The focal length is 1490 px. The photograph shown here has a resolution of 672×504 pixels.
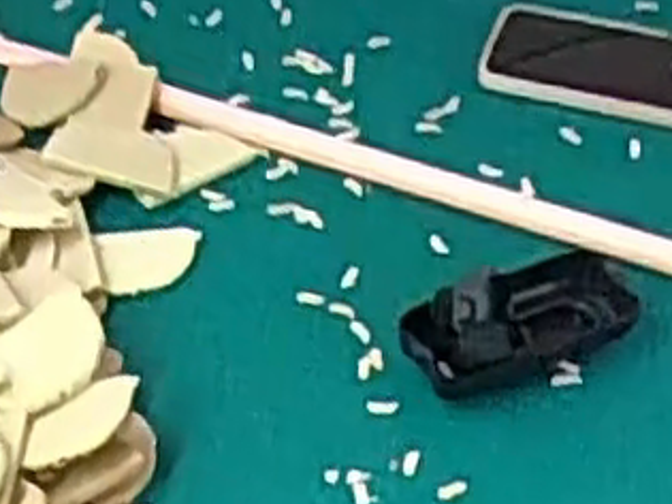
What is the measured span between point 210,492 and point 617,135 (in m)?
0.321

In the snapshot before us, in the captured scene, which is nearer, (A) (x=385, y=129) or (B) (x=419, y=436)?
(B) (x=419, y=436)

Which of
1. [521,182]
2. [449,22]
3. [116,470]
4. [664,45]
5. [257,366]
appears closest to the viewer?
[116,470]

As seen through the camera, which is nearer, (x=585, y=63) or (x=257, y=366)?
(x=257, y=366)

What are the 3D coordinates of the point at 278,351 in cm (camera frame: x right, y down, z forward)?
(-2.7, 4.7, 70.5)

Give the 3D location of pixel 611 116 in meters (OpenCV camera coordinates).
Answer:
(0.149, -0.073, 0.820)

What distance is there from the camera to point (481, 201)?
0.765 meters

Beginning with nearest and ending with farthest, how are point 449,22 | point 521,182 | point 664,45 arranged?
1. point 521,182
2. point 664,45
3. point 449,22

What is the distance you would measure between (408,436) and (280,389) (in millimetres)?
65

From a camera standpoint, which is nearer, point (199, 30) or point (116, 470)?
point (116, 470)

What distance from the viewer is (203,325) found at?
0.708 meters

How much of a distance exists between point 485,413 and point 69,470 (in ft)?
0.619

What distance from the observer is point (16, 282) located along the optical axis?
703mm

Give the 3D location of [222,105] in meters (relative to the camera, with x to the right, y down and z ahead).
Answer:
(-0.061, -0.079, 0.812)

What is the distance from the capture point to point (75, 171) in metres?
0.764

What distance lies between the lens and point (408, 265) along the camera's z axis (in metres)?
0.736

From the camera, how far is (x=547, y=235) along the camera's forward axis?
748mm

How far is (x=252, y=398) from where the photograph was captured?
678 mm

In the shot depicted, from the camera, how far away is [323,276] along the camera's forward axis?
2.413 feet

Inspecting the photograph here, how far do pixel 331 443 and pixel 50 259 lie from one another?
167mm

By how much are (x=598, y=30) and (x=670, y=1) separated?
1.75 inches

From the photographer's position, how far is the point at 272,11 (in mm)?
902

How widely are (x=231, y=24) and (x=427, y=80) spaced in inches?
4.81
